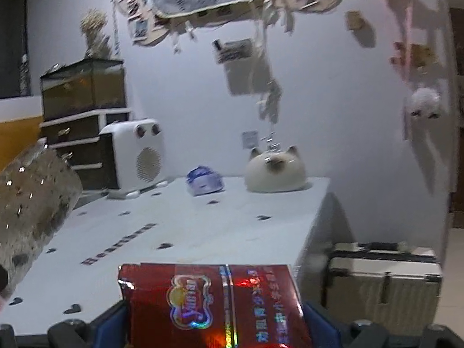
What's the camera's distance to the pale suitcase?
33.3 in
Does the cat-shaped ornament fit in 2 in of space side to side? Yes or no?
no
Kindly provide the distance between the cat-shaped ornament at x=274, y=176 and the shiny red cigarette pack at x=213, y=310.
31.6 in
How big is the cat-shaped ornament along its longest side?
6.8 in
